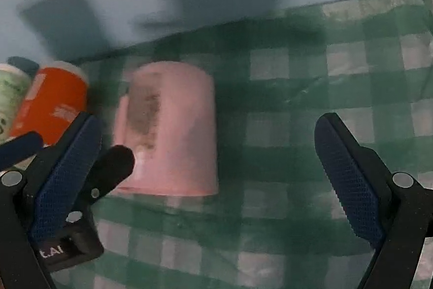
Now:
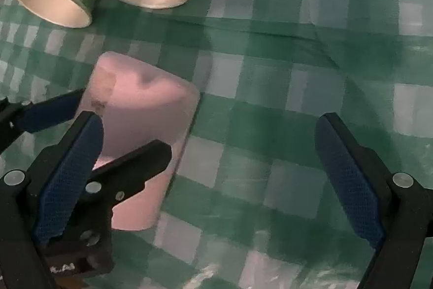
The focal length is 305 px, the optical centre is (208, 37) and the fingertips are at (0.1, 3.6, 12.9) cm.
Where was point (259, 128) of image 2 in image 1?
[146, 276]
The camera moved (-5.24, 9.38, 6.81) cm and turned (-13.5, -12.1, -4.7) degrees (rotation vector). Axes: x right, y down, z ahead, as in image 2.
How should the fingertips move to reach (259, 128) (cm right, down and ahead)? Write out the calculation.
In image 1: (146, 276)
Lens distortion: too large to triangulate
Estimated depth ≈ 18.2 cm
Right of the camera ≈ 3.2 cm
Down from the camera ≈ 5.7 cm
From the fingertips = (right, down, depth) - fingertips = (3.2, 5.7, 18.2) - (0.1, 3.6, 12.9) = (3.1, 2.1, 5.3) cm
Between the fingers? no
